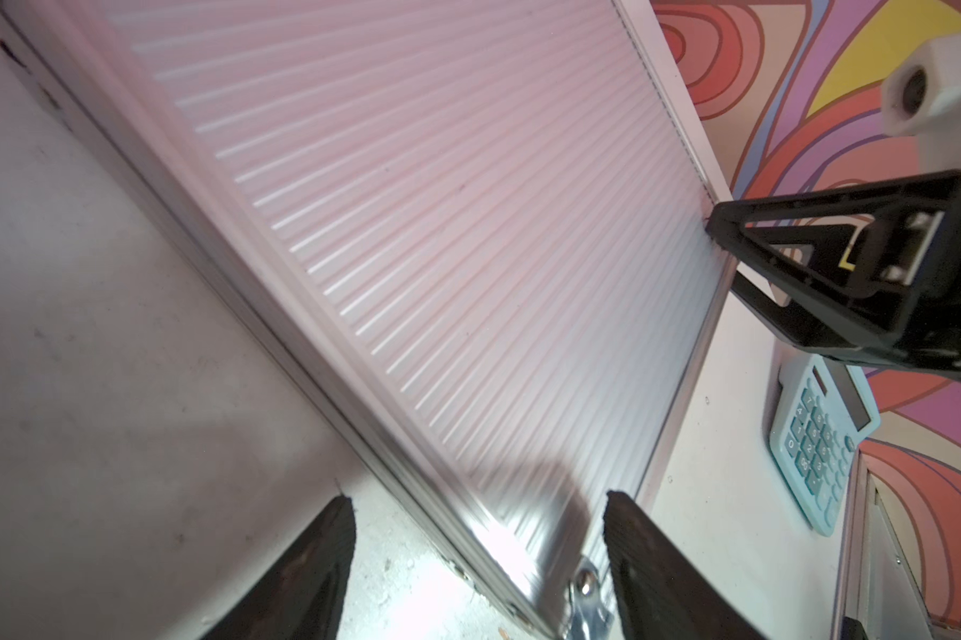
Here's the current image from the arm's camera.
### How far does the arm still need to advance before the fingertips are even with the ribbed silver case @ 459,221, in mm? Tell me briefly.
36 mm from the fingertips.

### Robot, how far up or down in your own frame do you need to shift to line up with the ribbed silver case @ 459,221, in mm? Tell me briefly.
65 mm up in the wrist view.

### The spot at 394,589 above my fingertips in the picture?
No.

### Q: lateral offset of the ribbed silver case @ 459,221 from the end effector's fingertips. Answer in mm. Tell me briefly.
I'd say 3 mm left.

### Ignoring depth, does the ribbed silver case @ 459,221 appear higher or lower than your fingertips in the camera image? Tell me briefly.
The ribbed silver case @ 459,221 is higher in the camera image.

